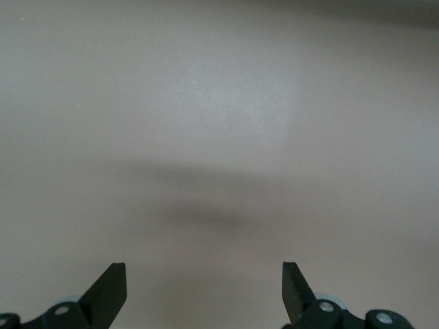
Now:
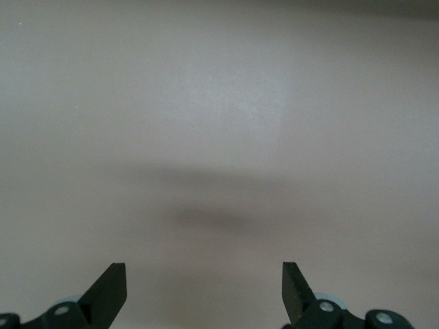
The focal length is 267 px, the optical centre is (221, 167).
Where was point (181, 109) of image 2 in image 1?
[186, 111]
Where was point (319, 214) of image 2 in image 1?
[322, 219]
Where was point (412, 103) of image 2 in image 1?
[416, 112]
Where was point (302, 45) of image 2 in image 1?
[310, 50]
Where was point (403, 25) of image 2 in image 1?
[409, 34]
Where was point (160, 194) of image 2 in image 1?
[162, 196]
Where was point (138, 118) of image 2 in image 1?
[141, 119]
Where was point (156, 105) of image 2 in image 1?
[160, 106]
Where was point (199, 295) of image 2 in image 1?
[199, 299]
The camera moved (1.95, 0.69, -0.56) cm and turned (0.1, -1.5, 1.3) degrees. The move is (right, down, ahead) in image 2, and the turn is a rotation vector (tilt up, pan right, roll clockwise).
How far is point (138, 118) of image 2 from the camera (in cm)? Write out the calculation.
Same point in image 1: (141, 119)
Lens distortion: small
Corrected for the turn = (141, 119) rotated by (-0.1, 1.5, -1.3) degrees = (148, 122)
Disparity in x = 148 − 138 = 10 px
Pixels from centre = 148 − 221 = -73 px
Depth = (focal length × move right − pixels from centre × move ahead) ÷ disparity = (267 × 1.95 − (-73) × (-0.56)) ÷ 10 = (520.65 − 40.88) ÷ 10 = 479.77 ÷ 10 = 48.0 cm
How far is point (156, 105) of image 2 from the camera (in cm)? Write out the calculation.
Same point in image 1: (160, 106)
Lens distortion: small
Corrected for the turn = (160, 106) rotated by (-0.1, 1.5, -1.3) degrees = (166, 108)
Disparity in x = 166 − 156 = 10 px
Pixels from centre = 166 − 221 = -55 px
Depth = (focal length × move right − pixels from centre × move ahead) ÷ disparity = (267 × 1.95 − (-55) × (-0.56)) ÷ 10 = (520.65 − 30.8) ÷ 10 = 489.85 ÷ 10 = 49.0 cm
